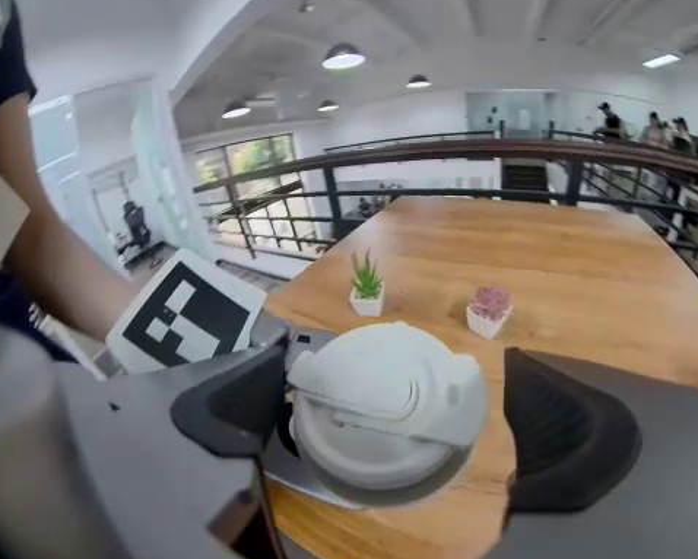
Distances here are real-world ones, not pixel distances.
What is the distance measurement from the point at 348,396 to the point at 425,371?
0.129 ft

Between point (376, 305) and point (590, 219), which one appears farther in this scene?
point (590, 219)

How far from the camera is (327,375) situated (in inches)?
4.38

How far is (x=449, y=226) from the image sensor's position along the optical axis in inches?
22.49

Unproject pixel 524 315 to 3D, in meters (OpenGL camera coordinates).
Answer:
(0.275, -0.068, -0.286)

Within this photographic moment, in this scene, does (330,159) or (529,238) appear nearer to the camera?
(529,238)

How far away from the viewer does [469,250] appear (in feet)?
1.518

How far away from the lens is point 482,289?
0.273 m

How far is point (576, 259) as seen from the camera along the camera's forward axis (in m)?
0.330

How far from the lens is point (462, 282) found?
0.388 meters

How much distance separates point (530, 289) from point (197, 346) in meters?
0.456

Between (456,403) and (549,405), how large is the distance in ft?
0.202

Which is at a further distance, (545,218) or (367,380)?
(545,218)

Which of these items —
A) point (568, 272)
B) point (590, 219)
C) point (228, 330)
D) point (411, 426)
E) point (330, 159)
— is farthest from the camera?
point (330, 159)

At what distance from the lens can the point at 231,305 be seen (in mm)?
132

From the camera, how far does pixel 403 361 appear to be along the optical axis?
0.108 m

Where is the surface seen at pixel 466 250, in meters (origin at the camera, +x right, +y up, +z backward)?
(0.273, 0.064, -0.466)

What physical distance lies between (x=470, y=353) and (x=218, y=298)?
0.299m

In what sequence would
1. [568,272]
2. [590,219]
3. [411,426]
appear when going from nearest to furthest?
[411,426], [568,272], [590,219]

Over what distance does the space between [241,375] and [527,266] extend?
1.648 feet

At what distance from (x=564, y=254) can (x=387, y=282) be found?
0.413 m

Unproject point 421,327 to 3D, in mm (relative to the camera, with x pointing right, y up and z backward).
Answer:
(112, -79, -337)

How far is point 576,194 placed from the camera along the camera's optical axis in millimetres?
537
